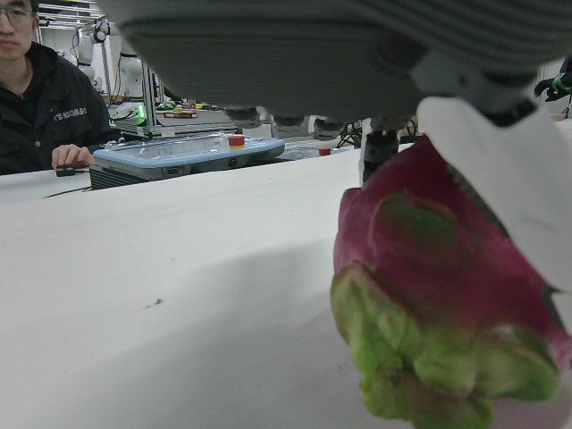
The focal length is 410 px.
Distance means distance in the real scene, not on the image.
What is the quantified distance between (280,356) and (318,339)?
0.075 feet

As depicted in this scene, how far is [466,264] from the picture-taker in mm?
115

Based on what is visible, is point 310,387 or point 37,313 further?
point 37,313

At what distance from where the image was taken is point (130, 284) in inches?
10.30

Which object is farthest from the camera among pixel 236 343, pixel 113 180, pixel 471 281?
pixel 113 180

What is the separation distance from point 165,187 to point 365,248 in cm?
43.3

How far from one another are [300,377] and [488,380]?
0.088m

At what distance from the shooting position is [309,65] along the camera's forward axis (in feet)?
0.282

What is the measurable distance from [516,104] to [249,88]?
2.12 inches

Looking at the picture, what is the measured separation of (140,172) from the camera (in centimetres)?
63.2

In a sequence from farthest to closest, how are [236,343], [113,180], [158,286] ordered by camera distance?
[113,180] → [158,286] → [236,343]

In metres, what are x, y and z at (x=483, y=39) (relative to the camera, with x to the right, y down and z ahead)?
(0.032, -0.028, 0.066)

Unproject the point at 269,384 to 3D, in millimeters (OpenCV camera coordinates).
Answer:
(-8, 72, 173)

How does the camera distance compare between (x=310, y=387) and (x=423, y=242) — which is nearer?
(x=423, y=242)

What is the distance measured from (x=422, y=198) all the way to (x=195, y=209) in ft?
1.086

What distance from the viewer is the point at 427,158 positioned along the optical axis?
4.82 inches

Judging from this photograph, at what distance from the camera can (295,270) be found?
28.0 cm

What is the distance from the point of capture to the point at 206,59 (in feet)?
0.281

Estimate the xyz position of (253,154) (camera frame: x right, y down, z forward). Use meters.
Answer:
(-0.060, -0.103, 0.728)

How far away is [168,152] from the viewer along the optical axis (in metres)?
0.712

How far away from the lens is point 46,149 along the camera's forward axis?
1.217 m

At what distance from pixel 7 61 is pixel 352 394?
1.289 meters

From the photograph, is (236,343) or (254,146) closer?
(236,343)
